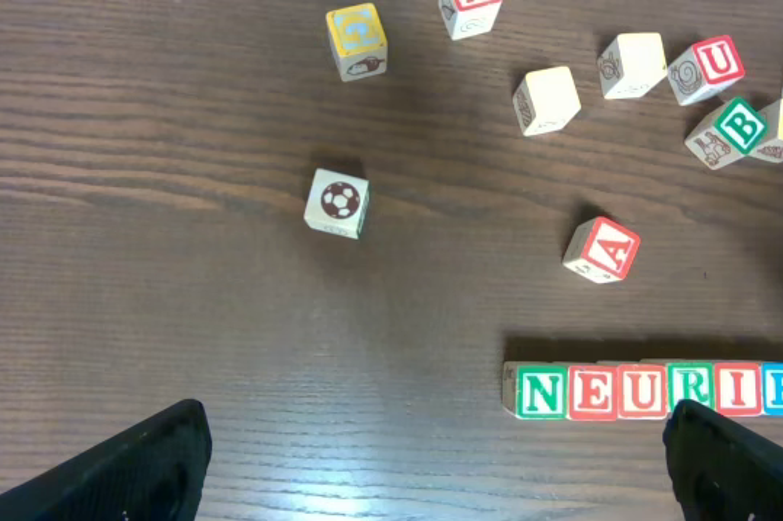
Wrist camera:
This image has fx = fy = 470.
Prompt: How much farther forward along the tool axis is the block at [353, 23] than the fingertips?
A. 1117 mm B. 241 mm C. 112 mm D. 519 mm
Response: B

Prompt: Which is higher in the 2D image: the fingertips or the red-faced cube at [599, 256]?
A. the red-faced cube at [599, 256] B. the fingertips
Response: A

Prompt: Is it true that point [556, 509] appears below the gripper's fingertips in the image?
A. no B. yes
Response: B

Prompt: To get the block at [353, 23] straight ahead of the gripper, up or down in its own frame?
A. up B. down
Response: A

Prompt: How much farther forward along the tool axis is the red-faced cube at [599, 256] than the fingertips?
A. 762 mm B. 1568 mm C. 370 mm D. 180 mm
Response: D

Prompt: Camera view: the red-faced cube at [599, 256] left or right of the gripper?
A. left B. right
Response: B

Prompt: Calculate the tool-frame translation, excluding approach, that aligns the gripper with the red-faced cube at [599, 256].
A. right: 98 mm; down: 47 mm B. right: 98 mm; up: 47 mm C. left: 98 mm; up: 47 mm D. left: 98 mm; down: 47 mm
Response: A

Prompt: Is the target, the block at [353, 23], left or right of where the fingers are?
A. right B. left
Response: B

